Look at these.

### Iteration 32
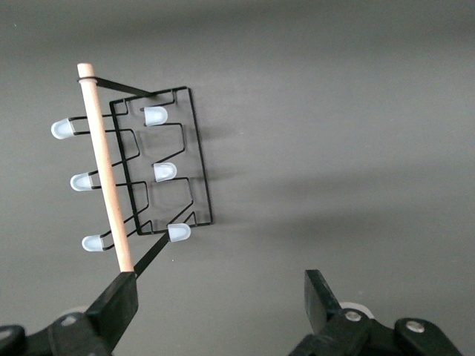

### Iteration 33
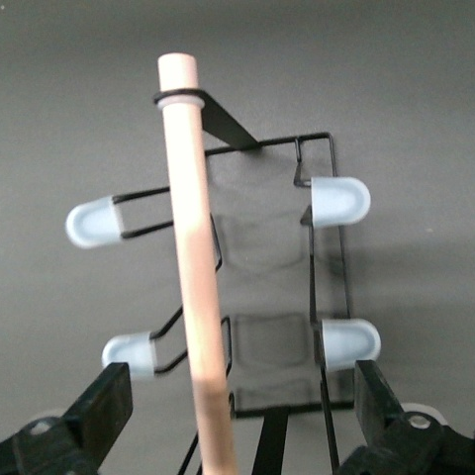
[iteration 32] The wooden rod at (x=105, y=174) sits 204mm from the gripper's fingertips.
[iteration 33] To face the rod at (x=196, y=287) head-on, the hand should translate 17mm left and 47mm up.
